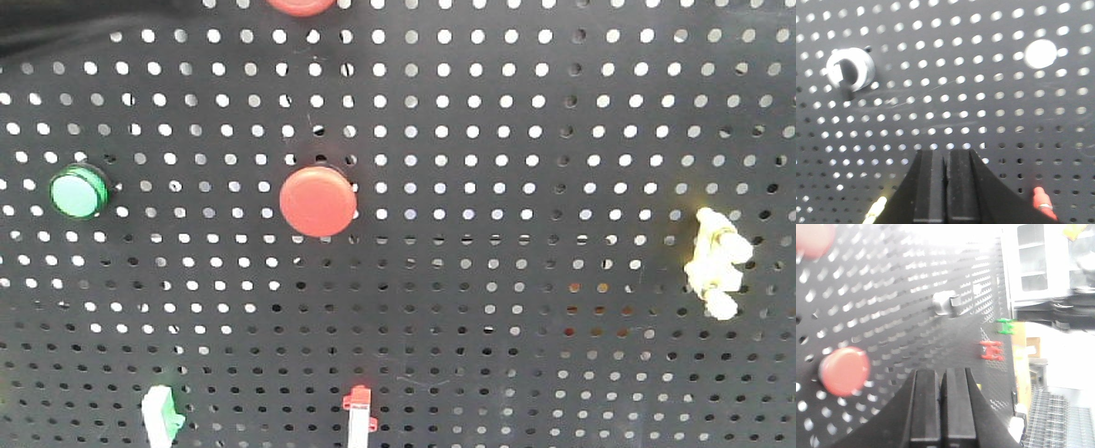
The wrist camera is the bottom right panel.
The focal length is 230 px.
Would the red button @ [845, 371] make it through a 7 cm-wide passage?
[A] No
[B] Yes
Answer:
[B]
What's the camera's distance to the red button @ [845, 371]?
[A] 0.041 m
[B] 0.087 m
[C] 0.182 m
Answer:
[C]
